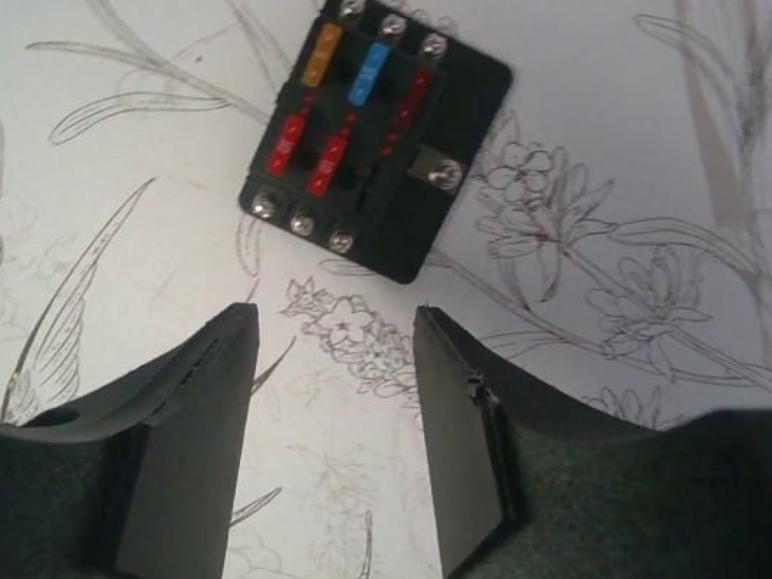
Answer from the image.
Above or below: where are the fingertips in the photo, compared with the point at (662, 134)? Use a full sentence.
The fingertips appear below the point at (662, 134) in the photo.
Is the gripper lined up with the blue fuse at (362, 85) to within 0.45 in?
no
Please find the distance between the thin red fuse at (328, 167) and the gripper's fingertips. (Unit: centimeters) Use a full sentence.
The thin red fuse at (328, 167) sits 5.1 cm from the gripper's fingertips.
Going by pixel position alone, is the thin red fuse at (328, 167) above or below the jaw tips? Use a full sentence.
The thin red fuse at (328, 167) appears above the jaw tips in the photo.
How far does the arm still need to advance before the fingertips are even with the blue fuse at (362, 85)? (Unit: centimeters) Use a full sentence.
Along where the gripper points, the separation between its tips and the blue fuse at (362, 85) is 6.7 cm.
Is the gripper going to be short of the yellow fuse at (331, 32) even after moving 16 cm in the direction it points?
no
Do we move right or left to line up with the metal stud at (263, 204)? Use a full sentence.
For alignment with the metal stud at (263, 204), the direction of travel is left.
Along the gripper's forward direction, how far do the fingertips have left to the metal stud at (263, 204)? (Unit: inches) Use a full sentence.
To be level with the metal stud at (263, 204), the gripper must still advance 2.3 in.
